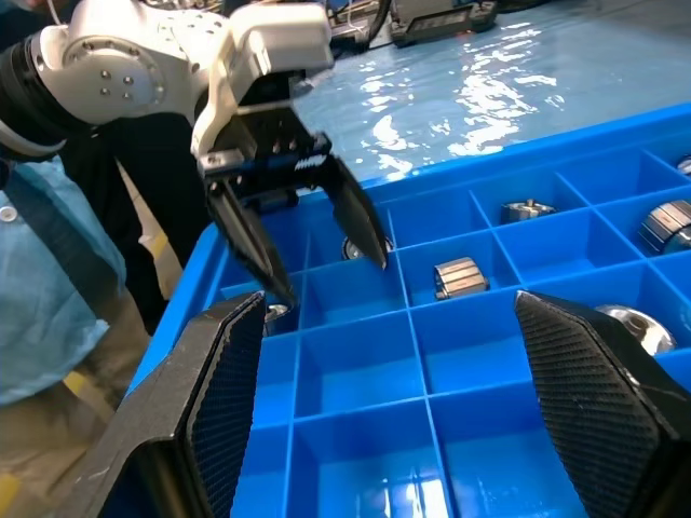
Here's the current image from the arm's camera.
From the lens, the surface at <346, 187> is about 22.7 centimetres away.
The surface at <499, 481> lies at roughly 15.4 centimetres from the camera.
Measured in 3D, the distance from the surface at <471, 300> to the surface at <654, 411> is 13.6 centimetres.
